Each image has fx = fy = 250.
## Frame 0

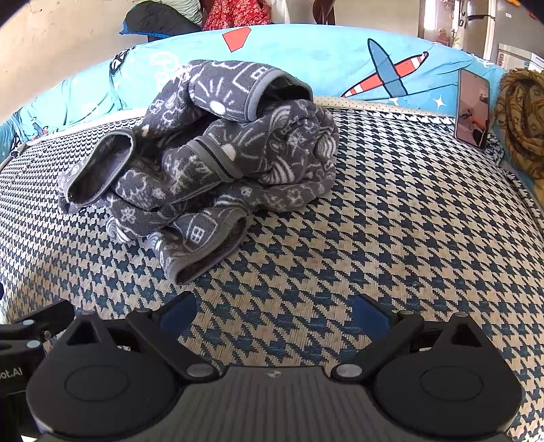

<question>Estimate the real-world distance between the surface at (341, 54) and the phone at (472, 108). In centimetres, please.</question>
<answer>27.9 cm</answer>
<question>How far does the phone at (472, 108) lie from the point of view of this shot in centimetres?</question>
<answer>32.8 cm</answer>
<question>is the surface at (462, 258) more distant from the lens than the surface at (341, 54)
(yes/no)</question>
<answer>no</answer>
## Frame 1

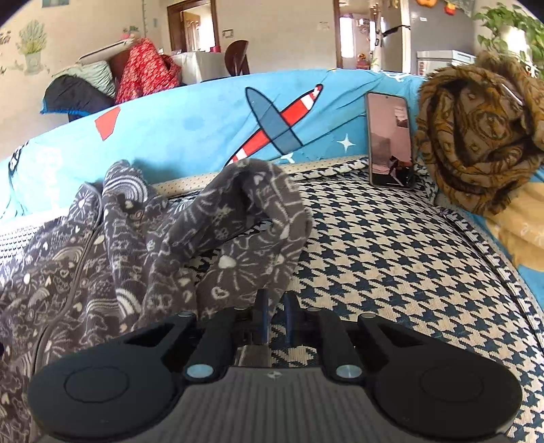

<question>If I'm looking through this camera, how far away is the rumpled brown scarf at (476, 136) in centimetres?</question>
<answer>16.3 cm</answer>
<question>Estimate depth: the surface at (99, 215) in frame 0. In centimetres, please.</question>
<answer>29.0 cm</answer>
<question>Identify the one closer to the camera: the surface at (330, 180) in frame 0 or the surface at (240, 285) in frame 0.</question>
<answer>the surface at (240, 285) in frame 0</answer>
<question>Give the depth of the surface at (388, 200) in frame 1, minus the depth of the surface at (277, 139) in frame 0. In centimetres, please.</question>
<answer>8.8 cm</answer>
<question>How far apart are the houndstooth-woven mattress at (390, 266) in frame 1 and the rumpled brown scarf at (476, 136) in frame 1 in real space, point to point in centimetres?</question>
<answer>15.3 cm</answer>
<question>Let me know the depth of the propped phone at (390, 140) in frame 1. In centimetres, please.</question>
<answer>34.9 cm</answer>
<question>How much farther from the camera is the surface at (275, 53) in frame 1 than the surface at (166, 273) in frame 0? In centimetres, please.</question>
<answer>275.3 cm</answer>
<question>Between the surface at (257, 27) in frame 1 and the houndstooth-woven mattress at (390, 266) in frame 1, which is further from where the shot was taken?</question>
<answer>the surface at (257, 27) in frame 1</answer>
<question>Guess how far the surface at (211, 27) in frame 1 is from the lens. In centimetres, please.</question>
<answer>292.1 cm</answer>
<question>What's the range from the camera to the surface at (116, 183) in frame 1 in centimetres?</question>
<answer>29.5 cm</answer>
